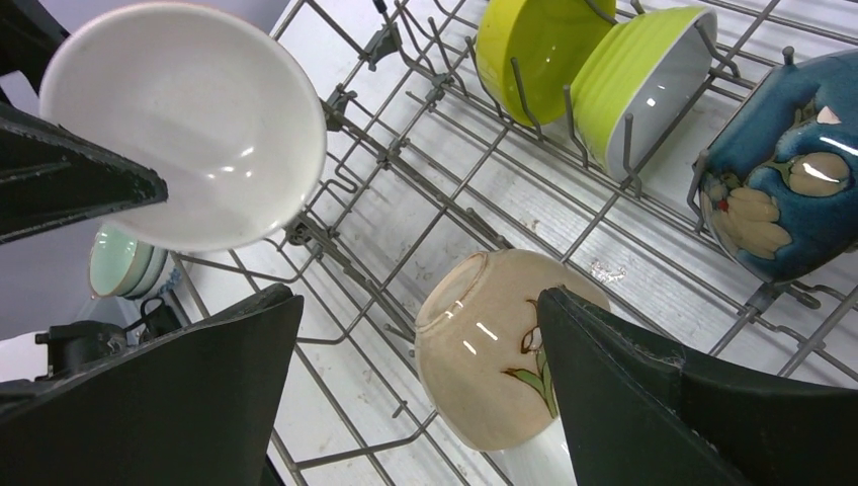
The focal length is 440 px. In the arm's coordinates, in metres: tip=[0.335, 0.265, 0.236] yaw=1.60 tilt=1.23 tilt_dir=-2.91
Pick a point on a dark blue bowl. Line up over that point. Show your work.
Dark blue bowl: at (778, 192)
Spot straight below the gripper: (493, 320)
Error right in the image ≈ 0.124 m
Error up in the image ≈ 0.050 m
Image right, in the arm's axes = (cos(yaw), sin(yaw)) = (cos(1.60), sin(1.60)) = (-0.029, 1.000)
Image up, in the arm's axes = (-sin(yaw), cos(yaw)) = (-1.000, -0.029)
Move = error right × image right + error up × image up = 0.124 × (-0.029, 1.000) + 0.050 × (-1.000, -0.029) = (-0.054, 0.123) m
Target = tip + move = (0.335, 0.265) + (-0.054, 0.123) = (0.281, 0.388) m
Distance to move = √((-0.054)² + 0.123²) = 0.134 m
Already lined up (within 0.02 m)? 0.134 ≥ 0.02, so no
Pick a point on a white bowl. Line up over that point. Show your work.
White bowl: at (174, 85)
Spot straight below the gripper: (493, 320)
Error right in the image ≈ -0.111 m
Error up in the image ≈ 0.102 m
Image right, in the arm's axes = (cos(yaw), sin(yaw)) = (cos(1.60), sin(1.60)) = (-0.029, 1.000)
Image up, in the arm's axes = (-sin(yaw), cos(yaw)) = (-1.000, -0.029)
Move = error right × image right + error up × image up = -0.111 × (-0.029, 1.000) + 0.102 × (-1.000, -0.029) = (-0.099, -0.114) m
Target = tip + move = (0.335, 0.265) + (-0.099, -0.114) = (0.236, 0.151) m
Distance to move = √((-0.099)² + (-0.114)²) = 0.151 m
Already lined up (within 0.02 m)? 0.151 ≥ 0.02, so no
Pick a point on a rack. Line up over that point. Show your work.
Rack: at (456, 182)
Spot straight below the gripper: (493, 320)
Error right in the image ≈ -0.090 m
Error up in the image ≈ 0.155 m
Image right, in the arm's axes = (cos(yaw), sin(yaw)) = (cos(1.60), sin(1.60)) = (-0.029, 1.000)
Image up, in the arm's axes = (-sin(yaw), cos(yaw)) = (-1.000, -0.029)
Move = error right × image right + error up × image up = -0.090 × (-0.029, 1.000) + 0.155 × (-1.000, -0.029) = (-0.152, -0.094) m
Target = tip + move = (0.335, 0.265) + (-0.152, -0.094) = (0.183, 0.171) m
Distance to move = √((-0.152)² + (-0.094)²) = 0.179 m
Already lined up (within 0.02 m)? 0.179 ≥ 0.02, so no
